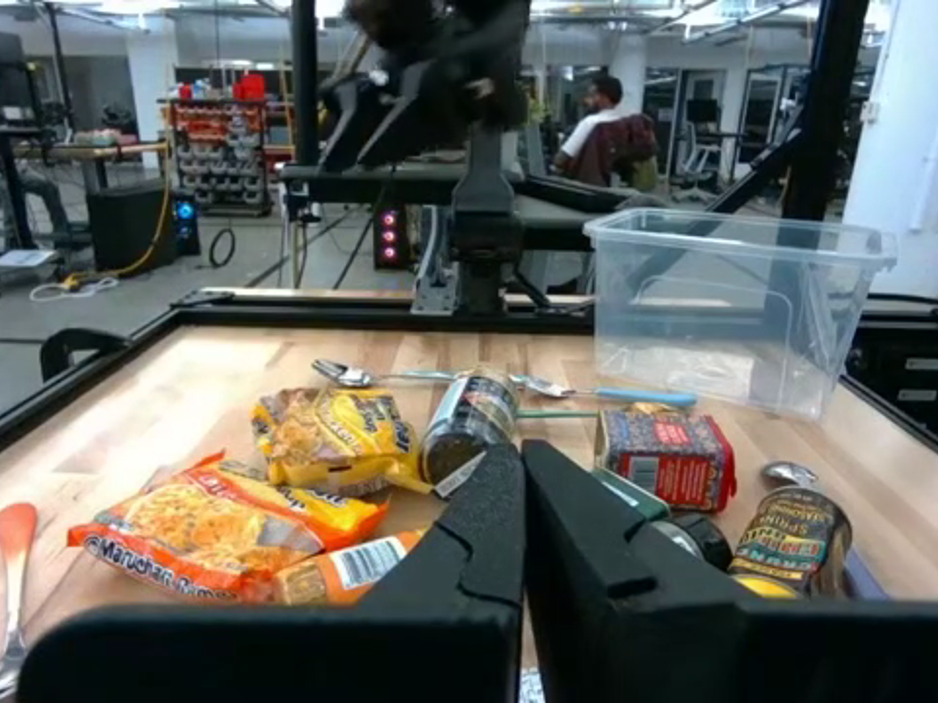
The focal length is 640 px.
For the yellow bag located at [337, 440], the width is 104 millimeters.
The distance from the camera to the orange ramen noodle packet located at [188, 536] is 329 millimeters.
The depth of the yellow bag located at [337, 440] is 411 millimeters.
